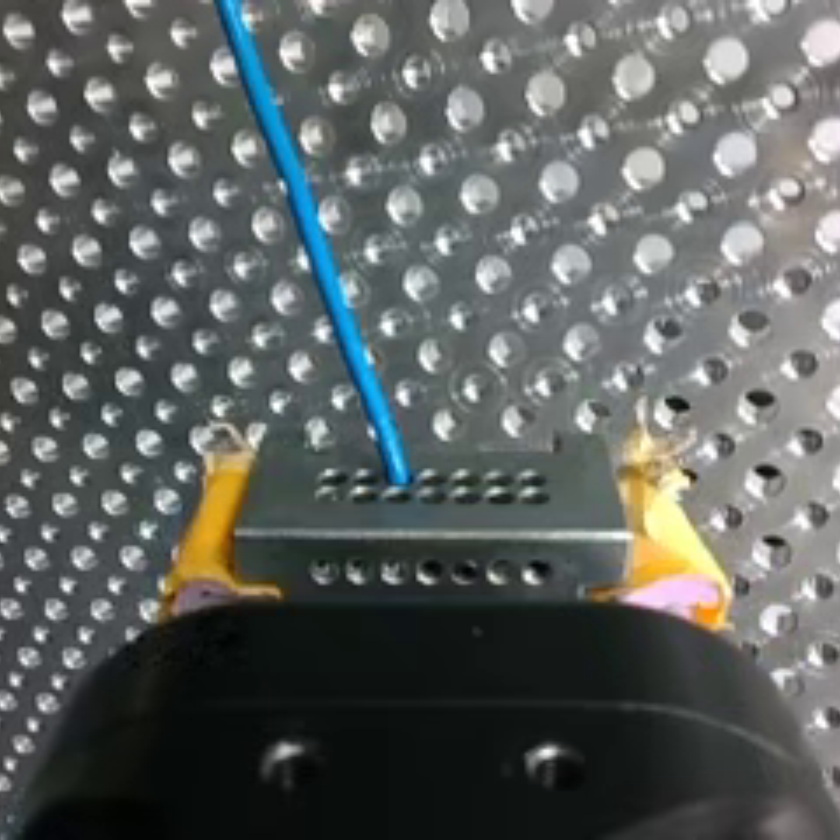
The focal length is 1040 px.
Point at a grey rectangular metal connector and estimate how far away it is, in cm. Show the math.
Pixel: (505, 523)
Edges: (239, 518), (624, 518)
Size in the image = 624 - 239 = 385 px
True size ≈ 4.1 cm
Distance = focal length × true size / size in the image = 1040 × 4.1 / 385 = 11.1 cm
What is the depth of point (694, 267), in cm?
24.3
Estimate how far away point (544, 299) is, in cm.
25.9
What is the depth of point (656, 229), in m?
0.243
